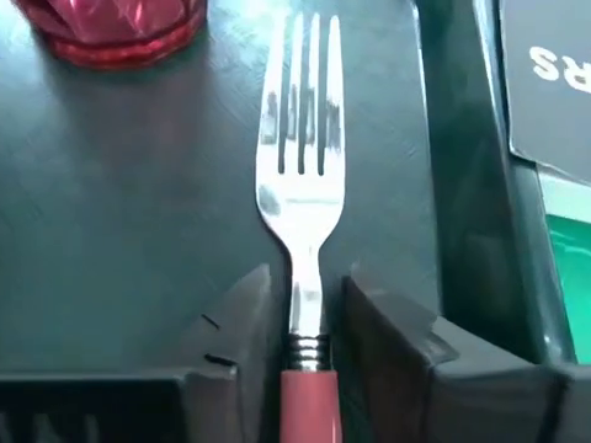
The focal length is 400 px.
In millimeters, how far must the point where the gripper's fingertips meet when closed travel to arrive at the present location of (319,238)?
14

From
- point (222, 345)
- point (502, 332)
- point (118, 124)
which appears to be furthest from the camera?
point (118, 124)

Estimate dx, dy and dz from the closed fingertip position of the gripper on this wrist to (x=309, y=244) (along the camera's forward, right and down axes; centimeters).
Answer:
(0.2, -0.2, -1.2)

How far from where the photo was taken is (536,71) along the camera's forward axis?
0.426 ft

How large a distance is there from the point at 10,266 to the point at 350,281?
95 millimetres

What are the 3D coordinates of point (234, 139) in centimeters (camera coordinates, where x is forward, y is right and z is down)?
(12.9, -2.0, -2.7)

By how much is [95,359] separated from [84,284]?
0.070 ft

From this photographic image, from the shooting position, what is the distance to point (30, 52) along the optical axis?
5.19 inches

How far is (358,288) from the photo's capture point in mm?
89

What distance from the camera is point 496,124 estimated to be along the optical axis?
0.393ft

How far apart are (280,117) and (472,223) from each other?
0.222 ft

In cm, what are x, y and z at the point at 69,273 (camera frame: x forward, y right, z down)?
(11.0, -6.4, 1.5)

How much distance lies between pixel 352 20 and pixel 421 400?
14.4cm

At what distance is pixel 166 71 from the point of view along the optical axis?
13.5cm

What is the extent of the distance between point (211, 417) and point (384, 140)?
11.5cm

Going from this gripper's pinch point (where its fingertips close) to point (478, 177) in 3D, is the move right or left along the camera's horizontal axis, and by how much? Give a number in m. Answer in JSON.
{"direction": "right", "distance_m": 0.049}

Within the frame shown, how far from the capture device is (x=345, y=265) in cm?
12.0

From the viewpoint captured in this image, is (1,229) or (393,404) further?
(1,229)

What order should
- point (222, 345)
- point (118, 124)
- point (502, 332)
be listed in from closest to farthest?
point (222, 345) → point (502, 332) → point (118, 124)

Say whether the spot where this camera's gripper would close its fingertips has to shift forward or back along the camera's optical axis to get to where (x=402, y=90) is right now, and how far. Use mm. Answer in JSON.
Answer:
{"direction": "forward", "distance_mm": 38}

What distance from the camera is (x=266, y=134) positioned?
0.126 meters

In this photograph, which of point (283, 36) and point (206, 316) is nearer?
point (206, 316)

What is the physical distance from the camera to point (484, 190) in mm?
119

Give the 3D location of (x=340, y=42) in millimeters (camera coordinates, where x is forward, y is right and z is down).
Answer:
(148, 16, -66)

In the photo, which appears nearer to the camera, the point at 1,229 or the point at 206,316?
the point at 206,316

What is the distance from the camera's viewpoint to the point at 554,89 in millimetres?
129

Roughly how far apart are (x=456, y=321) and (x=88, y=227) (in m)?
0.110
